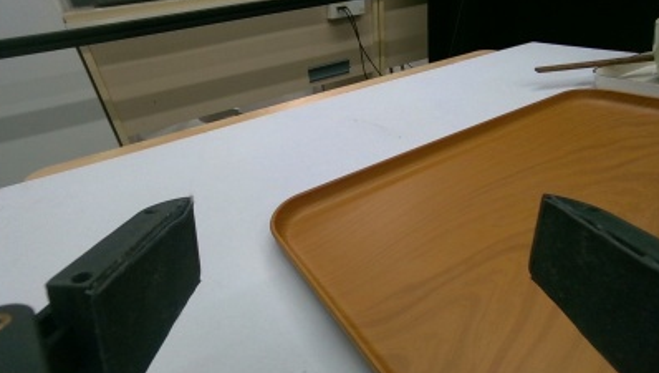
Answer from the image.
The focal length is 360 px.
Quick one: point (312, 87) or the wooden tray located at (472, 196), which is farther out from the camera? The farther one is point (312, 87).
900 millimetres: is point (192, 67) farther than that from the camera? yes
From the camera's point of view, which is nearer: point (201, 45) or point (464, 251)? Point (464, 251) is closest.
